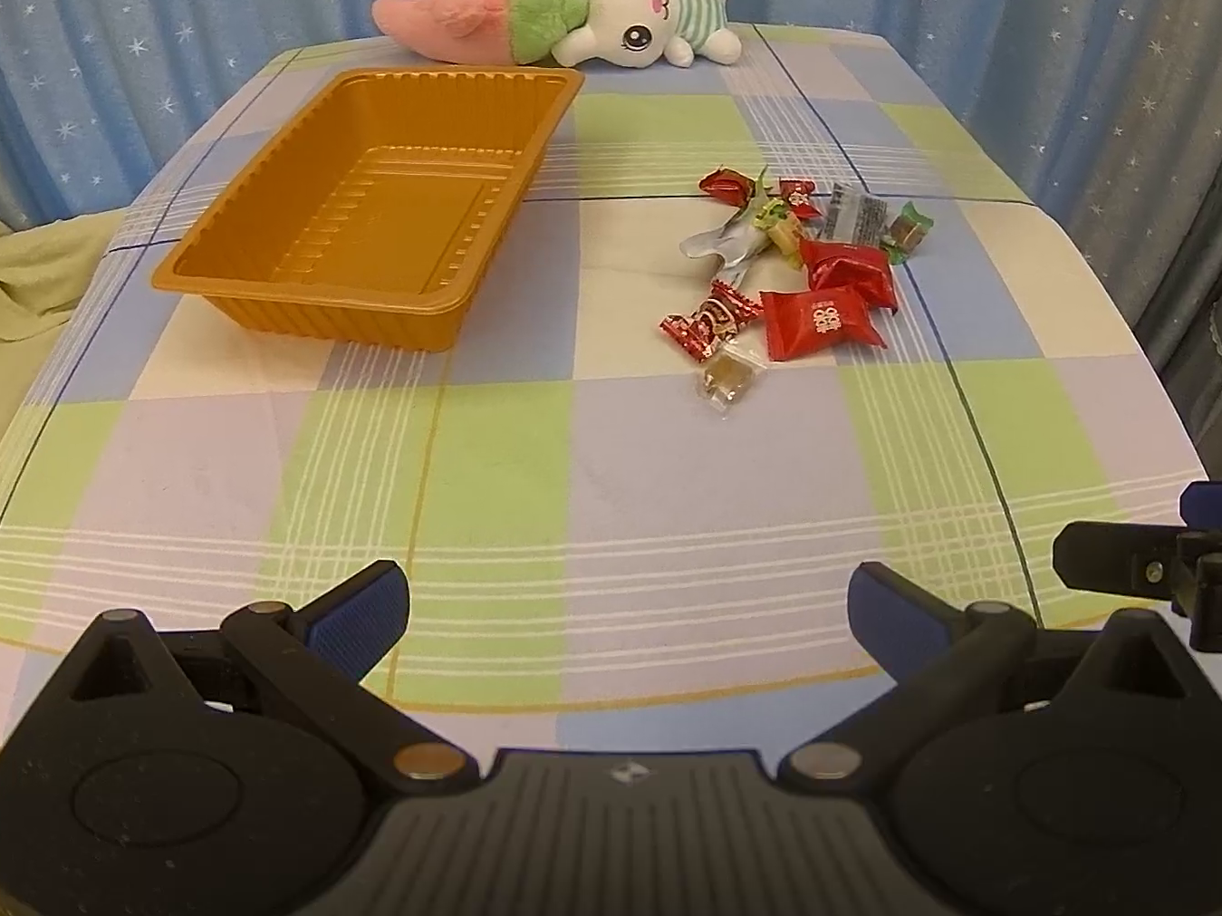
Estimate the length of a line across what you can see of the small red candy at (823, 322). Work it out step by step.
Actual size ≈ 3.2 cm
Edge pixels: (819, 289), (826, 347)
Size in the image = √((826 − 819)² + (347 − 289)²) = 58 px
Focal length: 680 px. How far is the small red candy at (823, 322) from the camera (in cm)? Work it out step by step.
Distance = focal length × actual size / size in the image = 680 × 3.2 / 58 = 37.5 cm
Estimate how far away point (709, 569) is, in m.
0.287
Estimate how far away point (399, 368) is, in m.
0.363
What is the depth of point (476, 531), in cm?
29.8
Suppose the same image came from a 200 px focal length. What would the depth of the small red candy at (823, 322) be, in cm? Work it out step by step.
Distance = focal length × actual size / size in the image = 200 × 3.2 / 58 = 11.0 cm
